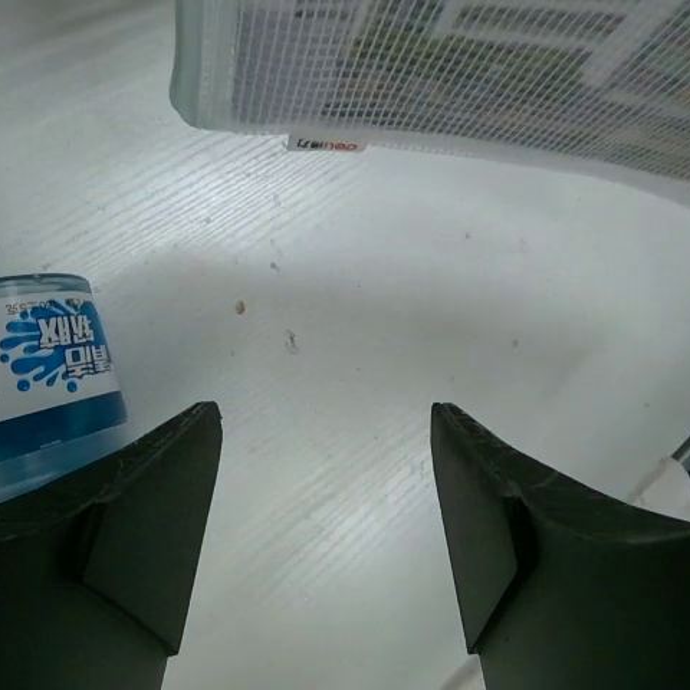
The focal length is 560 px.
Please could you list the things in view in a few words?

Blue labelled container, mesh pouch, black gripper fingers, white surface

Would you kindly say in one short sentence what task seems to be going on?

An open, empty gripper is held over a white surface, perhaps about to pick something up.

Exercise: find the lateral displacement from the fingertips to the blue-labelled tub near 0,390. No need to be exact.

Left 9 centimeters.

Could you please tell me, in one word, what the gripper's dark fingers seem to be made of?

Plastic

